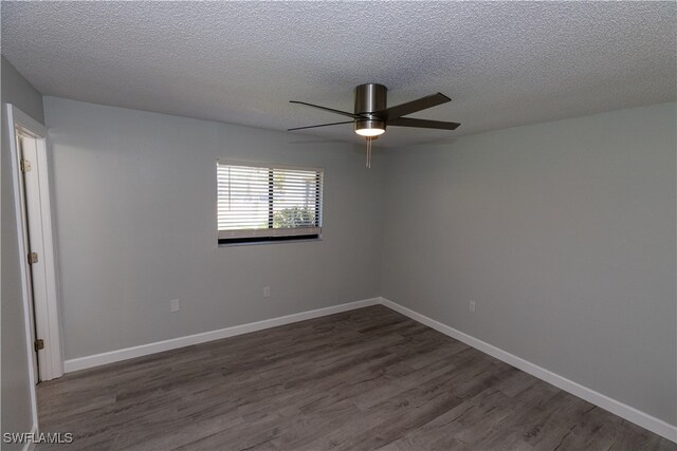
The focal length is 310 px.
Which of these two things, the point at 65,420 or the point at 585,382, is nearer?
the point at 65,420

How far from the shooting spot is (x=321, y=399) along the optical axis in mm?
2551

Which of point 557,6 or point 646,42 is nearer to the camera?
point 557,6

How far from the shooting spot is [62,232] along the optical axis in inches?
106

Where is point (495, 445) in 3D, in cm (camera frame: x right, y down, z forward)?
(107, 150, 213)

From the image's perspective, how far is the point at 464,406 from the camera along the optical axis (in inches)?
99.0

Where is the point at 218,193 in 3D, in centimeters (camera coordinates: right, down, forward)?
(-131, -35, 340)

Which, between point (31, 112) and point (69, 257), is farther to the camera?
point (69, 257)

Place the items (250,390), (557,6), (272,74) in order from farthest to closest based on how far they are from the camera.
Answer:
1. (250,390)
2. (272,74)
3. (557,6)

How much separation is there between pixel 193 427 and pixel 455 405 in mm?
2000

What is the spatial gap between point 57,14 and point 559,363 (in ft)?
13.6

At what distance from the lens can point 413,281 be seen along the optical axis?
14.1 ft

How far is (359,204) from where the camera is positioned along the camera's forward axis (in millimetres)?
4453

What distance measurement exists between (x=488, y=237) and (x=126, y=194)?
12.0 ft

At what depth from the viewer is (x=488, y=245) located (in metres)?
3.38

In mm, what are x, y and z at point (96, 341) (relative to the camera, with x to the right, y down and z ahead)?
(-2252, 1084, 2912)

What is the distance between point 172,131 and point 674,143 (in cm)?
411

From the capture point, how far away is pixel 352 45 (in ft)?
5.01

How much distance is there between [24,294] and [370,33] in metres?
2.55

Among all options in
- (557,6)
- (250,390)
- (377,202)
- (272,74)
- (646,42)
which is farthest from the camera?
(377,202)

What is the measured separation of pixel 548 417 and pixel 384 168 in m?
3.36

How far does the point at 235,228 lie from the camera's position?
355cm

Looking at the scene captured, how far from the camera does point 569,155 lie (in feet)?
8.87
